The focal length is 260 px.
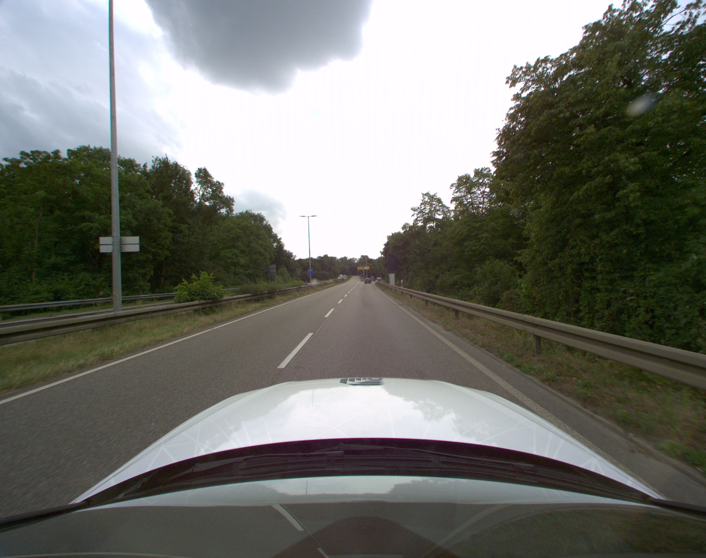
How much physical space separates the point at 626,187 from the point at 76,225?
35582 millimetres

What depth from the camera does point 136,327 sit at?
7.26 m

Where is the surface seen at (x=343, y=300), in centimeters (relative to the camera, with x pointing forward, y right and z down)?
(1838, -104, 155)

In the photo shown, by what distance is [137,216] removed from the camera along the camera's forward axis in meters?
23.5

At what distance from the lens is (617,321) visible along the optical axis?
22.6ft

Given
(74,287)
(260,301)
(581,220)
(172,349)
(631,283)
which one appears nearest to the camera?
(172,349)

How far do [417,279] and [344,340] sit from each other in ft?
69.9

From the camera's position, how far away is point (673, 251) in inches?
268

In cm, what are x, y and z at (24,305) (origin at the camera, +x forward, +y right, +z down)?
(1516, -1915, 159)

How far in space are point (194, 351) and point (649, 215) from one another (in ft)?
35.8

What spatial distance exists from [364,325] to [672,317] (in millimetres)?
6681

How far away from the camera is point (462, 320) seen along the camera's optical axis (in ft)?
26.5

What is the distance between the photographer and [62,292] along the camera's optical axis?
19608 mm

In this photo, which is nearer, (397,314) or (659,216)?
(659,216)

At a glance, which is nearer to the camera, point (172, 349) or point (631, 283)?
point (172, 349)

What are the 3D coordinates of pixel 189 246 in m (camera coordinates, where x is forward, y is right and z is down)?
(32.54, -20.75, -3.72)

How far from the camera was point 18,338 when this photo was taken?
483cm

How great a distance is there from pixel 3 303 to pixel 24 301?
4.36ft

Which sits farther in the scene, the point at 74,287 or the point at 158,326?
the point at 74,287

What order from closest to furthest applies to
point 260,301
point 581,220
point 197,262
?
point 581,220, point 260,301, point 197,262

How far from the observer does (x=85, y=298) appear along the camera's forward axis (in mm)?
20930

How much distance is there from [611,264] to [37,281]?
3468cm

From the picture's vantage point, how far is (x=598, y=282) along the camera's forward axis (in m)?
7.49
